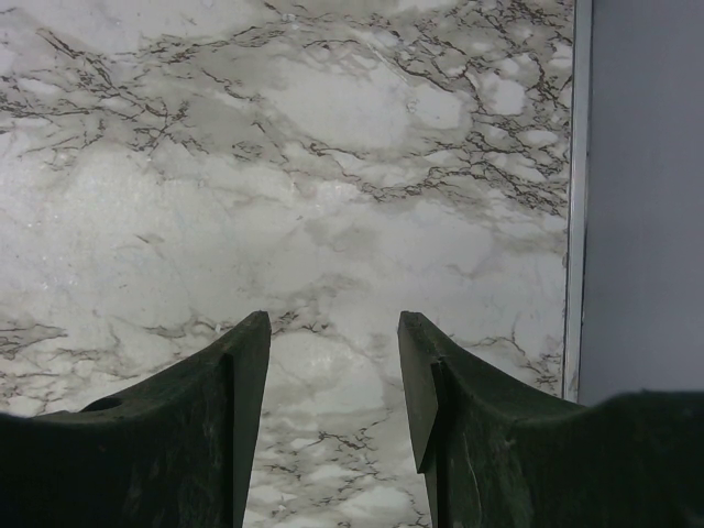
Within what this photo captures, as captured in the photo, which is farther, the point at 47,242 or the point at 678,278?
the point at 678,278

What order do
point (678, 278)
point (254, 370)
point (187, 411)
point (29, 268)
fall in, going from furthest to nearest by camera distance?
point (678, 278) > point (29, 268) > point (254, 370) > point (187, 411)

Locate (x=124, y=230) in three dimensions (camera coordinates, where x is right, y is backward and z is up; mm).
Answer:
(-122, -229, 19)

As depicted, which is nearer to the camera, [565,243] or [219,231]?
[219,231]

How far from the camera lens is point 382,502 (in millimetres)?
267

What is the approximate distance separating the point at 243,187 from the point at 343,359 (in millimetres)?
113

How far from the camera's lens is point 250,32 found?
9.08 inches

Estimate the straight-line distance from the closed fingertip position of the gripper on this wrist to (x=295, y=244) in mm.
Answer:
103

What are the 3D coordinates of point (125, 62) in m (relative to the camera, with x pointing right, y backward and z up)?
(-0.118, -0.222, 0.106)

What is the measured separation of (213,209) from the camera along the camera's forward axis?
0.236 meters

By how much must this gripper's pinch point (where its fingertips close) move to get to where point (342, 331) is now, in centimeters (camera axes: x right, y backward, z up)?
(0.0, -10.4, -2.0)

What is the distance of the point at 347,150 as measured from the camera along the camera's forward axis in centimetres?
24.4

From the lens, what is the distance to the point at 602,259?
0.280 m

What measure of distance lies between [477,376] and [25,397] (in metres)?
0.249

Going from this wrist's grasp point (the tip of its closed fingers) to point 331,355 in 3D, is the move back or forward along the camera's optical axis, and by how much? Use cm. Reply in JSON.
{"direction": "forward", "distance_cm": 10.4}

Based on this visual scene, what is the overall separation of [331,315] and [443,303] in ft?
0.224

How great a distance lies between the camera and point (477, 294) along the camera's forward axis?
0.265 m

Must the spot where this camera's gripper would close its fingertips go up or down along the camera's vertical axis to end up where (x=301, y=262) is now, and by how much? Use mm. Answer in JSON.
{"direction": "up", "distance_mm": 20}

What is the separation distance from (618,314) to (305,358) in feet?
0.658

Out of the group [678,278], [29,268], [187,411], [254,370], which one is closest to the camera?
[187,411]

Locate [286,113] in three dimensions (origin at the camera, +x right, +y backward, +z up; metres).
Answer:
(-0.037, -0.238, 0.084)

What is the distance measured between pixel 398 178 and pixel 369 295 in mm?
70

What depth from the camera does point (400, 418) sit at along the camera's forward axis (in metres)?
0.264

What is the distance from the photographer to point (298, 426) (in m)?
0.254

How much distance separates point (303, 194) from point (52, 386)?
0.560 ft

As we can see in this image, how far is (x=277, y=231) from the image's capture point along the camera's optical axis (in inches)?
9.54

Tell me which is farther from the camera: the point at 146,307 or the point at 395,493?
the point at 395,493
